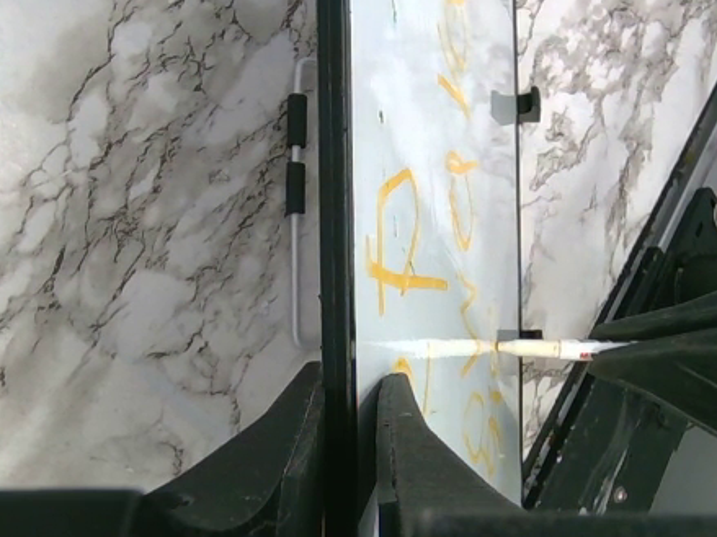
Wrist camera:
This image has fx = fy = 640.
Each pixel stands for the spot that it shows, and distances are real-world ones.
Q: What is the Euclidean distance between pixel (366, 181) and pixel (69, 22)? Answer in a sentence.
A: The direct distance between pixel (366, 181) and pixel (69, 22) works out to 0.211 meters.
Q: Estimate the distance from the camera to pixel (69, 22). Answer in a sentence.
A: The photo places pixel (69, 22) at a depth of 0.283 meters.
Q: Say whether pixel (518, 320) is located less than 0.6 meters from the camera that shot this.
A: yes
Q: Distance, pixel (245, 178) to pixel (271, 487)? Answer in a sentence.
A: The distance separating pixel (245, 178) and pixel (271, 487) is roughly 0.259 meters.
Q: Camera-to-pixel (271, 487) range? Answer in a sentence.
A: Pixel (271, 487) lies at roughly 0.080 meters from the camera.
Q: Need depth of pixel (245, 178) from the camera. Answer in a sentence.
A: Measured from the camera, pixel (245, 178) is 0.325 meters away.
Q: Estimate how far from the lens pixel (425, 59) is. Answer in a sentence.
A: Relative to the camera, pixel (425, 59) sits at a depth of 0.195 meters.
